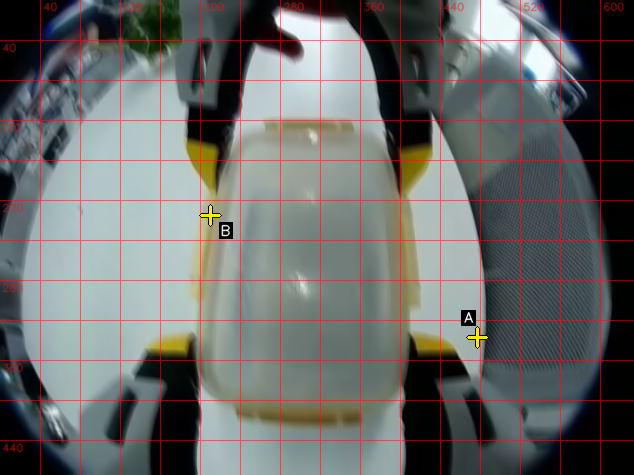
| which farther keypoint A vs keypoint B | Keypoint A. |
